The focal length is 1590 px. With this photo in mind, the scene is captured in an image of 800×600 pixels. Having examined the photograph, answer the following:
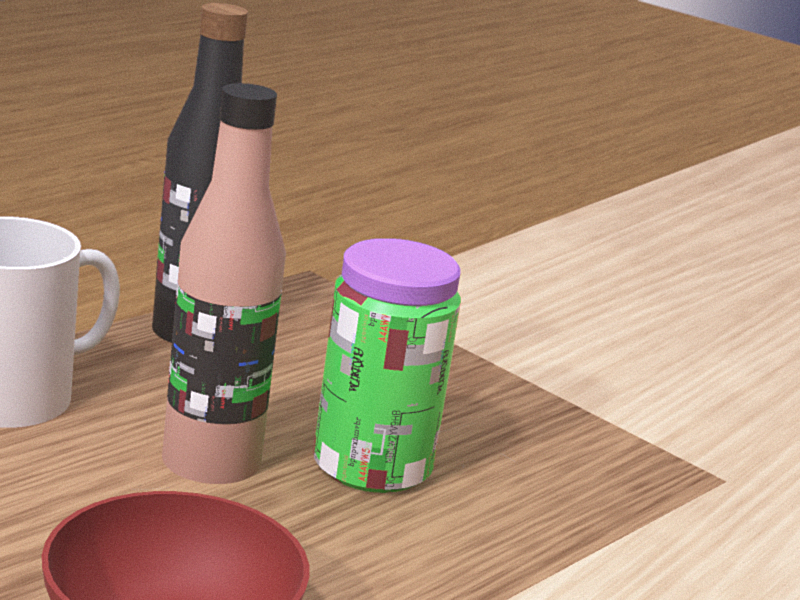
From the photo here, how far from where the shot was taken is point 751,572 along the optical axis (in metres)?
0.925

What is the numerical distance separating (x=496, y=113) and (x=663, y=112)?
0.526m

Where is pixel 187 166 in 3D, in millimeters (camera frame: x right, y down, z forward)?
(-140, -88, 1048)

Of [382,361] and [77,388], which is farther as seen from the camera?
[77,388]

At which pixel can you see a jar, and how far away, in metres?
(387, 364), 0.909 metres

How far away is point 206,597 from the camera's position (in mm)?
818

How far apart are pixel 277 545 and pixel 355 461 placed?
0.434 feet

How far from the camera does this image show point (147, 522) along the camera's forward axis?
827 mm

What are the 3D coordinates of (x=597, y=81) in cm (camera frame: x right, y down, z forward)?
(56.5, -62.6, 454.1)

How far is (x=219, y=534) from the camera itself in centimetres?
83.0

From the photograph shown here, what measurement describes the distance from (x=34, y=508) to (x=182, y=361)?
11.6cm

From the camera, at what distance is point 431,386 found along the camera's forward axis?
926 millimetres

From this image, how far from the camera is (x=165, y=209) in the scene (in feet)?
3.518

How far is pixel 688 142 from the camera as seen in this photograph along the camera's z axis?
4092mm

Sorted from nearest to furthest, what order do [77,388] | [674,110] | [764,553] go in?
[764,553]
[77,388]
[674,110]

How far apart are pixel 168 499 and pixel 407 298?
17.7 cm

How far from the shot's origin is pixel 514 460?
1010 mm

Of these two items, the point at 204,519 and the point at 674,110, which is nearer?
the point at 204,519
